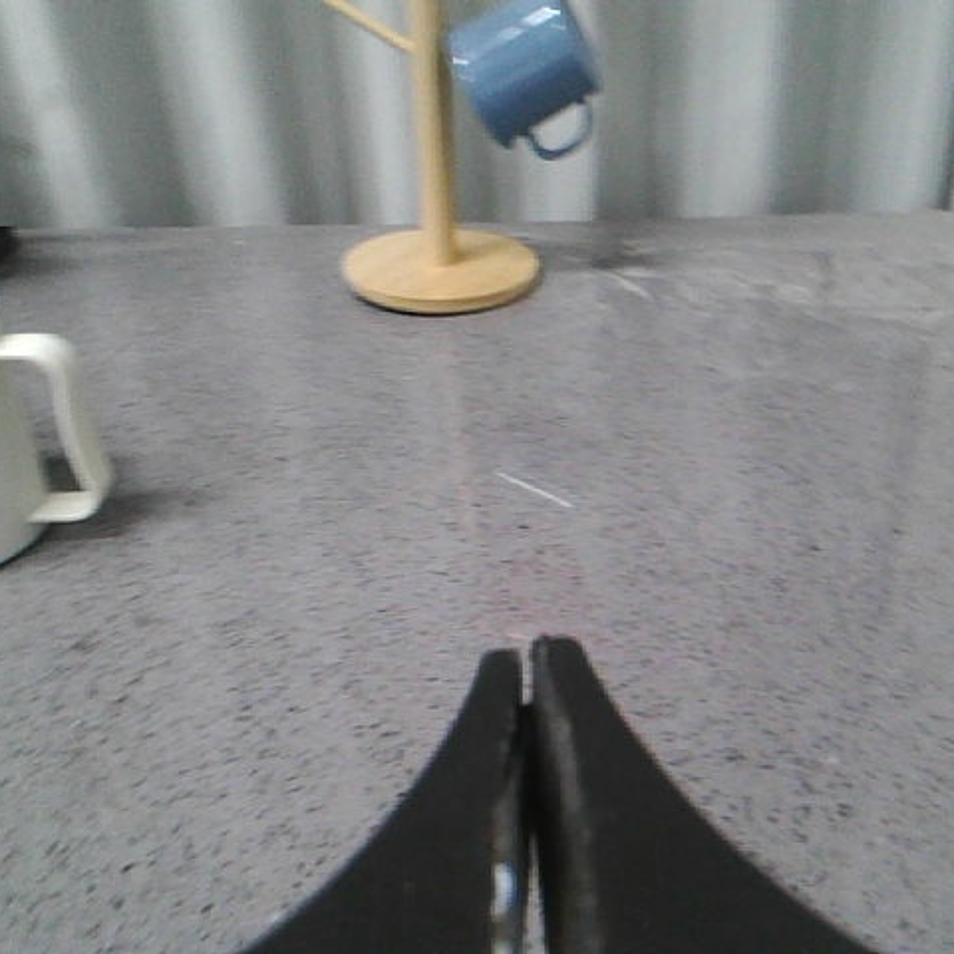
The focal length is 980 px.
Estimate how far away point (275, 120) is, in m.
0.727
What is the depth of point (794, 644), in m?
0.332
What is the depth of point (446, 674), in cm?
32.2
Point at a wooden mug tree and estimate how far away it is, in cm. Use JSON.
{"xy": [438, 267], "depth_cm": 62.7}
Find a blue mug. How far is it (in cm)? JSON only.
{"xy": [521, 60], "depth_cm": 53.2}
